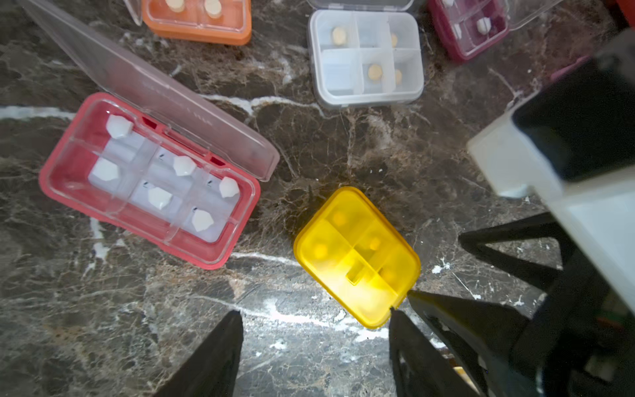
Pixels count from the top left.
Question: The red pillbox near 147,192 should sit in the middle of the final image. Adding canvas is not allowed, only trimming: which side, right or left?
Answer: right

Question: Which direction should a lid resting on the red pillbox near 147,192 be shifted in the image to cover the white pillbox near 365,56 instead, left or right?
Answer: right

Question: If a gradient fades the image to black at its top edge, which of the red pillbox near 147,192 or the yellow pillbox near 357,256 would be dimmed more?
Answer: the red pillbox

Question: Cropping slivers off the image's lower edge, which object is lost sooner, the yellow pillbox near 357,256 or the white pillbox near 365,56?
Answer: the yellow pillbox

